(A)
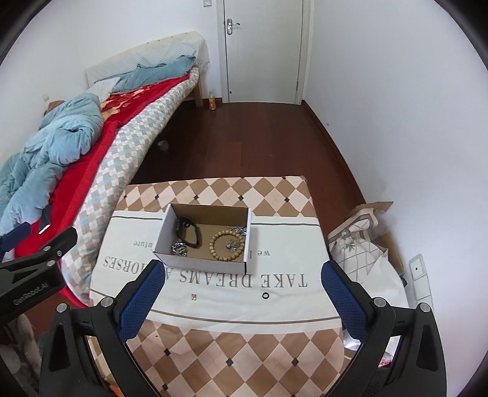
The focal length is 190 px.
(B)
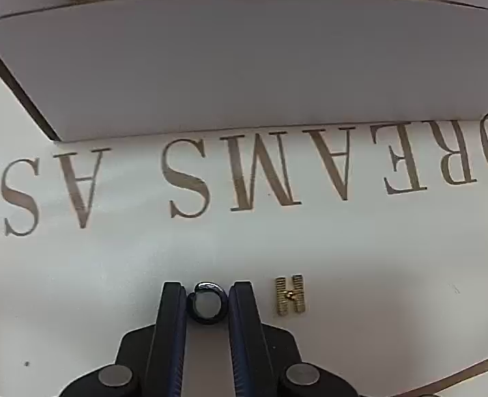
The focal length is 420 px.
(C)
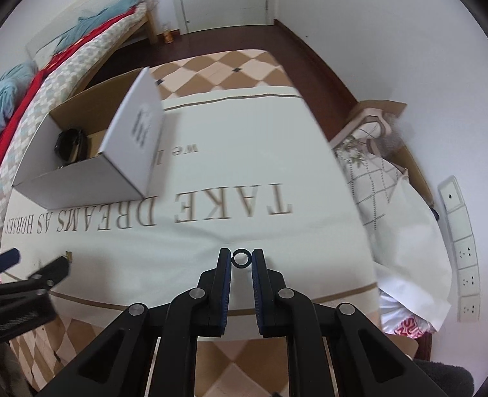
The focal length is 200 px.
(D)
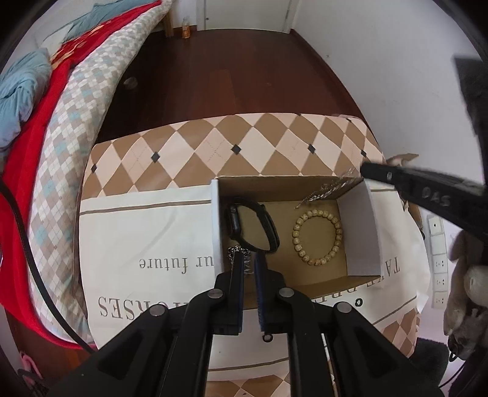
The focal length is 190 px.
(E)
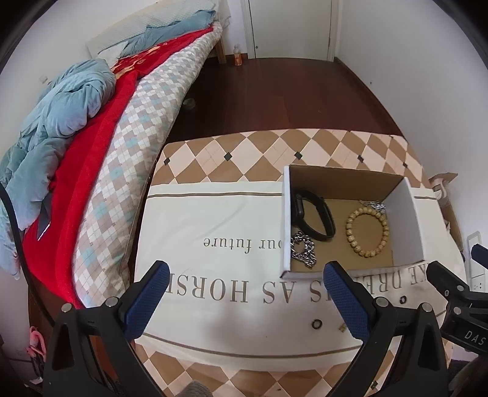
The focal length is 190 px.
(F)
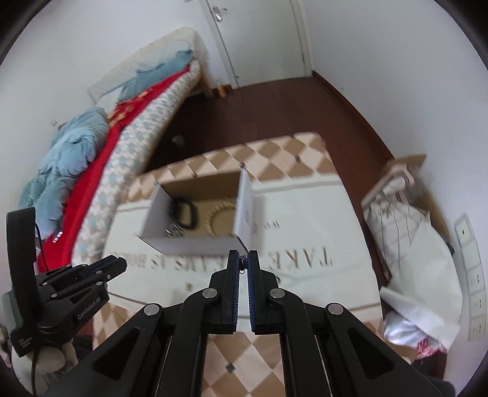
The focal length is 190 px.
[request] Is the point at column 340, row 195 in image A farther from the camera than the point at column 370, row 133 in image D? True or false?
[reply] true
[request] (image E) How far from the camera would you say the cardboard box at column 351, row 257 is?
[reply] roughly 220 millimeters
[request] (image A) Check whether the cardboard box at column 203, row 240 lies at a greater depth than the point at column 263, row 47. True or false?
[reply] false
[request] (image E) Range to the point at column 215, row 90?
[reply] roughly 1234 millimeters
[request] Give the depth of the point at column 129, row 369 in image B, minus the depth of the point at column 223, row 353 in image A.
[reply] -188 millimeters
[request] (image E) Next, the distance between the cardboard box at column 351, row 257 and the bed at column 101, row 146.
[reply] roughly 539 millimeters
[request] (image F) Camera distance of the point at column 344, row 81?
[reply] roughly 1037 millimeters
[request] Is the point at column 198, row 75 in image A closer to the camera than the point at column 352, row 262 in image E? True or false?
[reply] false
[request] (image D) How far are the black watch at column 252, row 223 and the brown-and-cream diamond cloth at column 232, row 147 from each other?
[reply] roughly 116 millimeters
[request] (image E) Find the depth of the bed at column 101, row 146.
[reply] roughly 328 millimeters
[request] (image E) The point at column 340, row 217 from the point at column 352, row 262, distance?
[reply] roughly 67 millimeters
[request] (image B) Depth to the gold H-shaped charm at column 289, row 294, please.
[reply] roughly 134 millimeters
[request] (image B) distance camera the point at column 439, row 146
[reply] roughly 156 millimeters
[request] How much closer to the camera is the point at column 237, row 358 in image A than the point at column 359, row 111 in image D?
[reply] 616 millimeters
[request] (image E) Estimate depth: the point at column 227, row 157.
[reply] roughly 316 millimeters
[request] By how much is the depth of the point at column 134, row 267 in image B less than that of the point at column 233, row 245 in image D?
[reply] 88 millimeters
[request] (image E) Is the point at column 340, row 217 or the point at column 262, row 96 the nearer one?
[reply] the point at column 340, row 217
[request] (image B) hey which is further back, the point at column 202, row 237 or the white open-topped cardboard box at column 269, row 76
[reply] the point at column 202, row 237
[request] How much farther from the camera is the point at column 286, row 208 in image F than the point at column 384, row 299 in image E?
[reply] 263 millimeters
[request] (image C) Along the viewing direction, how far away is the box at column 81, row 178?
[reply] roughly 122 millimeters
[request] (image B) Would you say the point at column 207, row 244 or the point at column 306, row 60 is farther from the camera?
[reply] the point at column 207, row 244
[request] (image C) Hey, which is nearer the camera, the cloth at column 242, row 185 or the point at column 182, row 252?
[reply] the point at column 182, row 252
